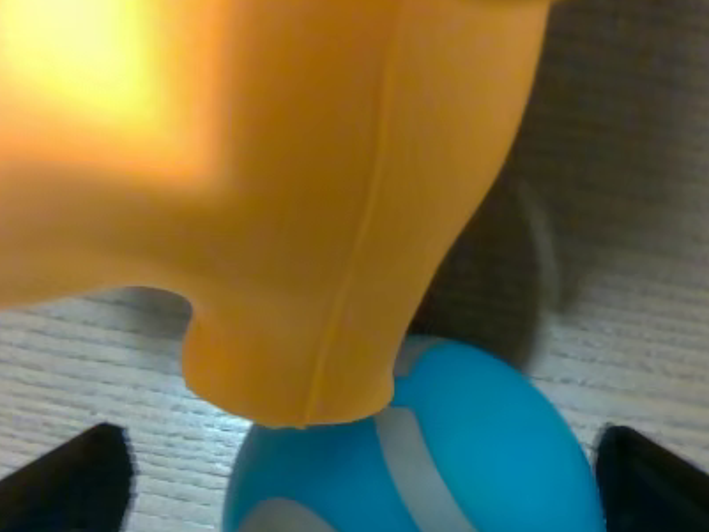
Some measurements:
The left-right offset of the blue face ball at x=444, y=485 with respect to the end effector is 0.011 meters to the right.
